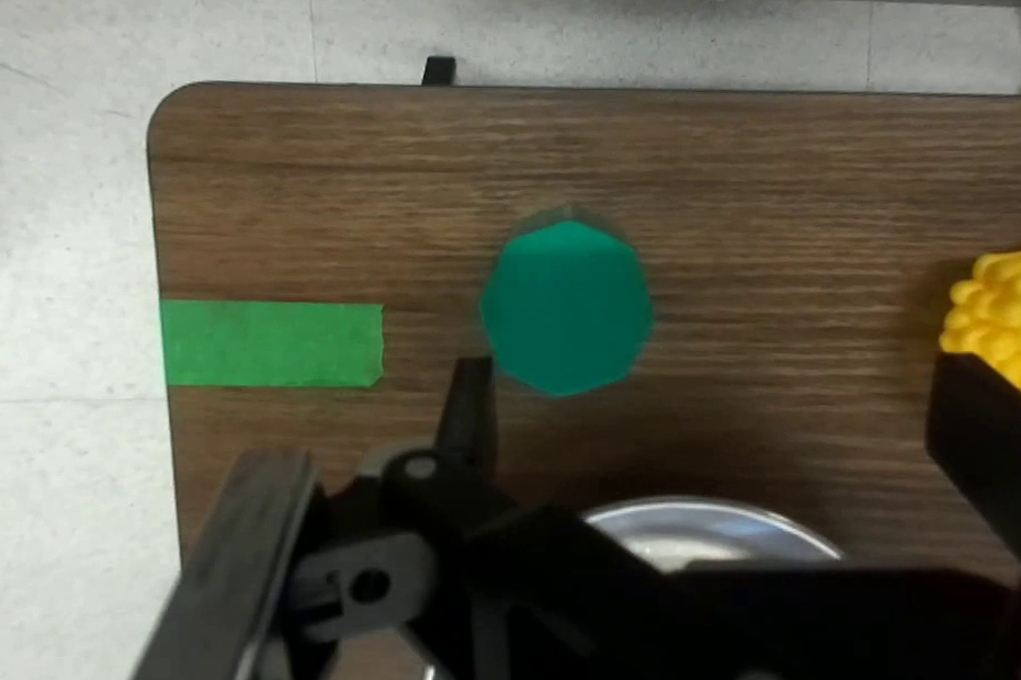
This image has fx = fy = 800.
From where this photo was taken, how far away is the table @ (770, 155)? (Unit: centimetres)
21.4cm.
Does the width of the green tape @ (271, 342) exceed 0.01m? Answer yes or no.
Yes.
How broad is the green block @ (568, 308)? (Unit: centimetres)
3.6cm.
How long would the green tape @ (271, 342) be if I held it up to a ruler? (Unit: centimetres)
6.1cm.
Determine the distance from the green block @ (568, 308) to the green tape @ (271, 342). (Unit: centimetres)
9.8cm.
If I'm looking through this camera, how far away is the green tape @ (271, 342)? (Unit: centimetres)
22.4cm.
